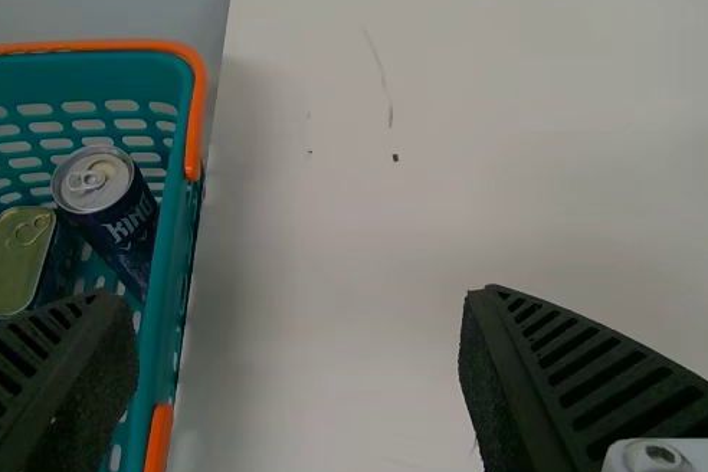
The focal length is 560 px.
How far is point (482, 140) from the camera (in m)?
0.387
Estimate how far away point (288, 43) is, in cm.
43.5
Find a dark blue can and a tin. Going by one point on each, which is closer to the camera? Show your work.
Dark blue can: at (100, 189), depth ≈ 36.3 cm
Tin: at (29, 252), depth ≈ 46.6 cm
Comparison: 36.3 < 46.6
Closer to the camera: dark blue can
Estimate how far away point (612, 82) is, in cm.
40.6
